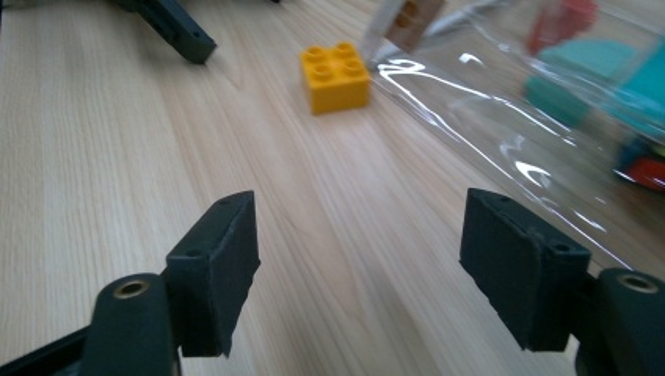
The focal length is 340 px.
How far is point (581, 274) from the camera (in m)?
0.066
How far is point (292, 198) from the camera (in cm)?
15.3
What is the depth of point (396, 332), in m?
0.121
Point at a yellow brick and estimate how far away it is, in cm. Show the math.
Location: (336, 75)
Endpoints: (305, 82), (366, 71)
Apparent size = √((366 - 305)² + (82 - 71)²) = 62 px
True size ≈ 3.2 cm
Distance from the camera = focal length × true size / apparent size = 340 × 3.2 / 62 = 17.5 cm
